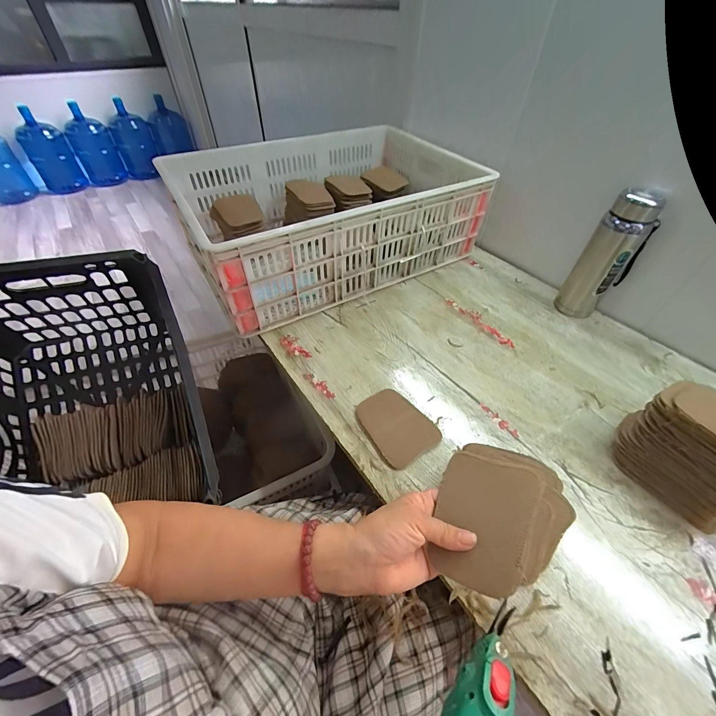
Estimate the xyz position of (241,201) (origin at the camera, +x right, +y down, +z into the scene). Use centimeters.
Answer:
(-27.8, -37.3, 76.7)

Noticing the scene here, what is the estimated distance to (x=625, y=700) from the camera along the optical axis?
29.4 centimetres

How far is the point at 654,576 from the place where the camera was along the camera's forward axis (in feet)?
1.18

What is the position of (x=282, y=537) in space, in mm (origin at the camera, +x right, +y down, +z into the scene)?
(-68, 162, 289)

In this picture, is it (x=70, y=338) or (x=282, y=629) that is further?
(x=70, y=338)

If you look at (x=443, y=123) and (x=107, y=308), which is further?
(x=443, y=123)

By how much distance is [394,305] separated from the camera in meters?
0.68

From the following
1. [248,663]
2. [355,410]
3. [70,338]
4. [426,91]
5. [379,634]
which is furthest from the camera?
[426,91]

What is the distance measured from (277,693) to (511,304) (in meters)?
0.69

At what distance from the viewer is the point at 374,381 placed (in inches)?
20.98

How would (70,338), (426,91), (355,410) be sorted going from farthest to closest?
(426,91)
(70,338)
(355,410)

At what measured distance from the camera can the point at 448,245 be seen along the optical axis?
0.75m

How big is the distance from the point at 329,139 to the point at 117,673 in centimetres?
99.6

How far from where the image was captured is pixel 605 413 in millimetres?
505

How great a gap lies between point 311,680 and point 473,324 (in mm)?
576

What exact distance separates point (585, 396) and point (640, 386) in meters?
0.10

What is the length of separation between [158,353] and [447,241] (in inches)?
28.24

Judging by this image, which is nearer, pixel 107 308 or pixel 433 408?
pixel 433 408

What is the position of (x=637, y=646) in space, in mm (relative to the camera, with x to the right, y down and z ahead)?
(278, 287, 319)

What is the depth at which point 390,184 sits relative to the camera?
0.88 m

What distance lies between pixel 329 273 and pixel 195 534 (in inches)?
18.05

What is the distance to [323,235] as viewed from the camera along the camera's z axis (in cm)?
53.7

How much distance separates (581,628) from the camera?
0.33 meters
